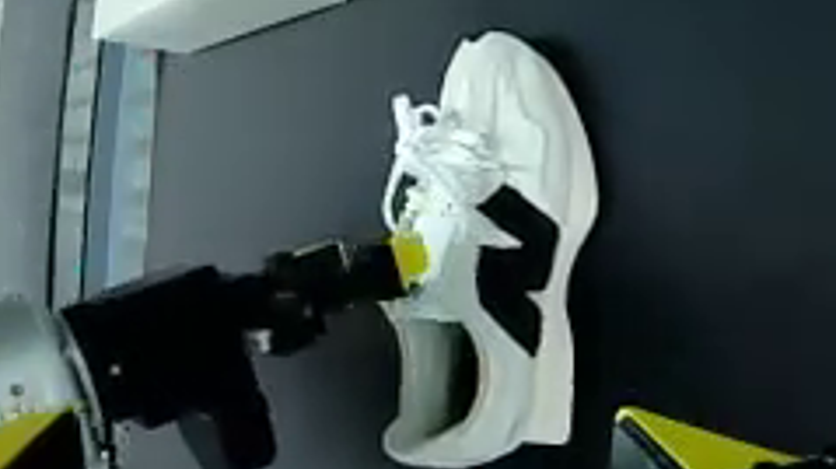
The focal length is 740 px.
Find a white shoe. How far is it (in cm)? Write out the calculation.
Position in the image: (494, 194)
Edge pixels: (491, 36), (491, 456)
Size in the image = 456 - 36 = 420 px
Real size ~ 27.0 cm
Depth = focal length * real size / size in the image = 740 * 27.0 / 420 = 47.6 cm
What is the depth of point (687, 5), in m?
0.416
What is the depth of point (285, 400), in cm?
74.1
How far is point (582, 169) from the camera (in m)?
0.456
